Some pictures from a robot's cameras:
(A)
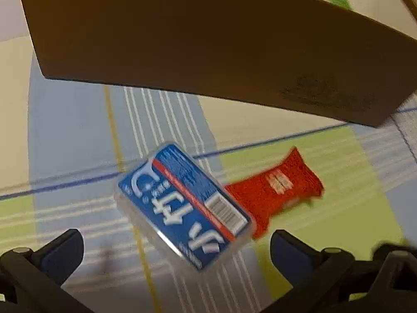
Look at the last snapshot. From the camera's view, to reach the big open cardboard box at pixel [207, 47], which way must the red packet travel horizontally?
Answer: left
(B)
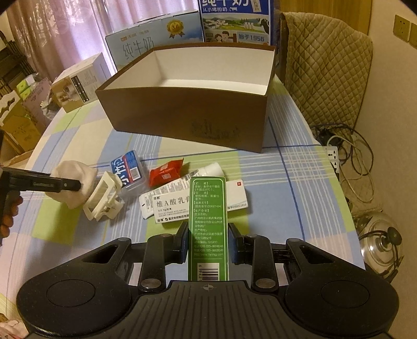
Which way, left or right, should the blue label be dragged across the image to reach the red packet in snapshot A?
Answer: right
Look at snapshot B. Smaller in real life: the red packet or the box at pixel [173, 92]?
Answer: the red packet
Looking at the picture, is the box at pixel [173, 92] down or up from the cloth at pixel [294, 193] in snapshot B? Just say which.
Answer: up
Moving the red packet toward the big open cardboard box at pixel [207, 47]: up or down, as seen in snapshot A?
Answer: up
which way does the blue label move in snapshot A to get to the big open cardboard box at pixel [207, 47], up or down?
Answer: up
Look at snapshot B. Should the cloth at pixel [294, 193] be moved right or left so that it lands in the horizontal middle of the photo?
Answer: left
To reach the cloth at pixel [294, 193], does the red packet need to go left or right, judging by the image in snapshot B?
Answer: right
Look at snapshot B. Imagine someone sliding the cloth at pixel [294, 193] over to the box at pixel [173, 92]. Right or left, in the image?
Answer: left
